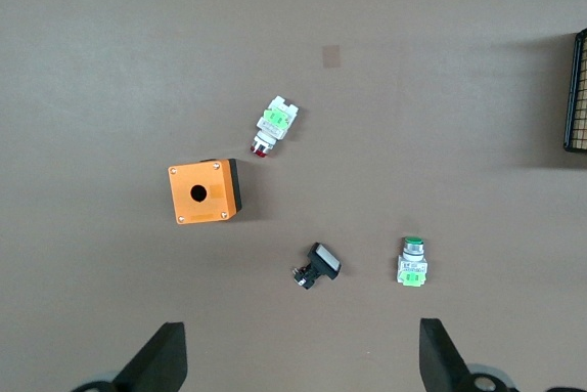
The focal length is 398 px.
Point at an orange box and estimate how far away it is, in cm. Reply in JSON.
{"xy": [204, 191], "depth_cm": 52.2}
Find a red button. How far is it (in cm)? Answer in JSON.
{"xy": [273, 123], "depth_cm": 53.3}
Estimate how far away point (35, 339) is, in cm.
62.4
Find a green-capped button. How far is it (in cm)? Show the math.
Pixel: (411, 263)
Opposite edges: (412, 236), (412, 286)
Apparent span = 286 − 236 = 50 px
Physical span ≈ 6.8 cm
Distance = focal length × physical span ÷ apparent span = 398 × 6.8 ÷ 50 = 54.1 cm
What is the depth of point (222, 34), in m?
0.546
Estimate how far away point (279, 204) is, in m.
0.574
